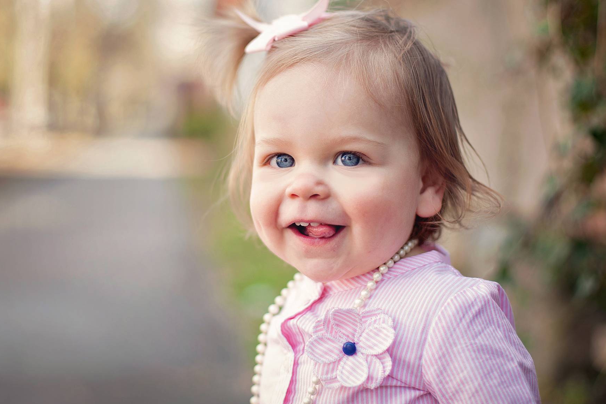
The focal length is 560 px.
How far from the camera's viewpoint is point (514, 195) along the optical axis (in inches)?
142

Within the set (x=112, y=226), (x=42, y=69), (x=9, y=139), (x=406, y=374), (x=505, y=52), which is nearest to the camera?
(x=406, y=374)

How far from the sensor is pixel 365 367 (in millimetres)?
1054

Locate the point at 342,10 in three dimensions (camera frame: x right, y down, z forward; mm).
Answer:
(102, -490, 1434)

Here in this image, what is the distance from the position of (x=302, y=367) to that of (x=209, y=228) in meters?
7.12

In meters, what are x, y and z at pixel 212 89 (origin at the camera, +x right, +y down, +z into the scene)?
(-0.28, -0.35, 1.73)

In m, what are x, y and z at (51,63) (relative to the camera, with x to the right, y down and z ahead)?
(-10.49, -5.80, 23.66)

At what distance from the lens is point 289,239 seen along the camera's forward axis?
1.18m

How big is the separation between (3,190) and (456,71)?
35.4 ft

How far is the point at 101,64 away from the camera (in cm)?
2812

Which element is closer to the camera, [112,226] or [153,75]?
[112,226]

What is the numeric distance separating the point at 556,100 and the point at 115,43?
27.9 meters

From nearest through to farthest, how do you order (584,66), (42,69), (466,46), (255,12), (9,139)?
(255,12), (584,66), (466,46), (9,139), (42,69)

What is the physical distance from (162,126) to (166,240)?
28.8 m

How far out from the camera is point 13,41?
19648 mm

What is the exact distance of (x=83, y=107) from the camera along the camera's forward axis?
29.2m

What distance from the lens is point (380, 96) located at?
111 cm

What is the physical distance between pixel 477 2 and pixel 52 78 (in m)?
24.0

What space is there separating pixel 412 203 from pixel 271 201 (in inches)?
11.5

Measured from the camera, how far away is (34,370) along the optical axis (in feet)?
10.9

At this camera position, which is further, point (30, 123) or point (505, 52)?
point (30, 123)

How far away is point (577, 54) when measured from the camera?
1932mm

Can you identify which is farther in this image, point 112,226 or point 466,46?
point 112,226
